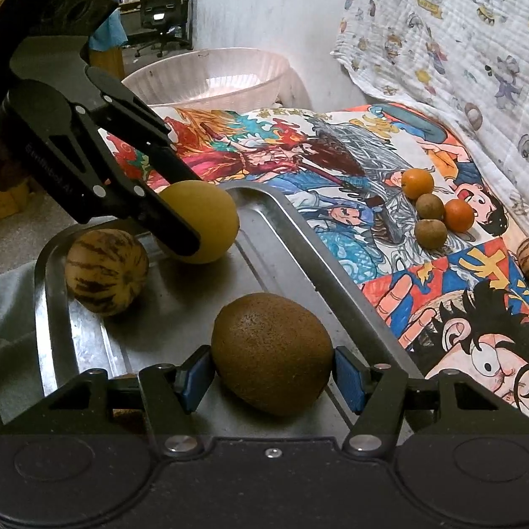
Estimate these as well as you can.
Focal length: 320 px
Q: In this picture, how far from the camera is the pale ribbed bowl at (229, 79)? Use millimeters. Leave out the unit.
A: 1019
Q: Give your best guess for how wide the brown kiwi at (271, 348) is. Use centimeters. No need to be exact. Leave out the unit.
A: 6
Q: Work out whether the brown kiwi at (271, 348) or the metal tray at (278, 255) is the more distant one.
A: metal tray
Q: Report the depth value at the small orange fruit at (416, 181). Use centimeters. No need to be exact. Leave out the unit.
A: 28
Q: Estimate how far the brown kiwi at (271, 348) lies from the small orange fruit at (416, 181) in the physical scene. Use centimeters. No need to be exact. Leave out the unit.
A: 24
